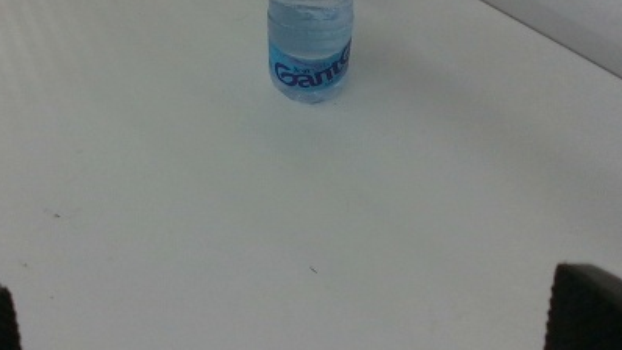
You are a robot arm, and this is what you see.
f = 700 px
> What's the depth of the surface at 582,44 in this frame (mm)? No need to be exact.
686
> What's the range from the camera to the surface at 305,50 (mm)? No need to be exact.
534
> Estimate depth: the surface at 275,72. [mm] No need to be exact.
565
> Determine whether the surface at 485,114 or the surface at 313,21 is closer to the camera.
surface at 313,21
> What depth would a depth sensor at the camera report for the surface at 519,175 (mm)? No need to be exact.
558
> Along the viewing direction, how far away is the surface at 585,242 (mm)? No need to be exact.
530
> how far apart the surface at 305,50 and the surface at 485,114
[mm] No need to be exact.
160
